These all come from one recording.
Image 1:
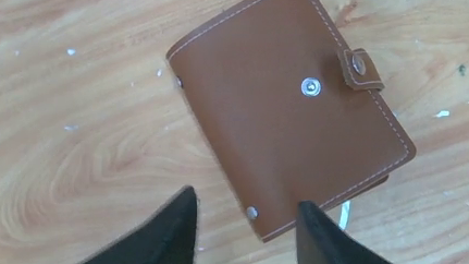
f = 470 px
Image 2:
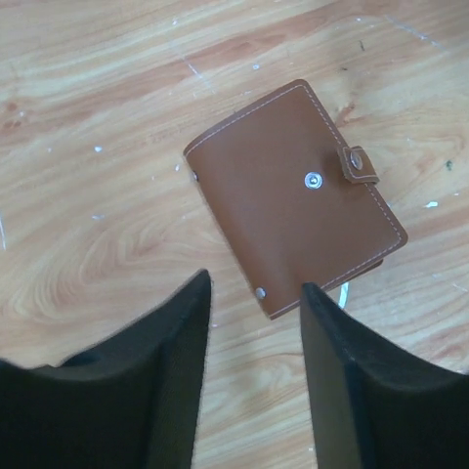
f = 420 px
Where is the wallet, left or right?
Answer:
right
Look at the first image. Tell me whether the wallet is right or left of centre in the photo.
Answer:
right
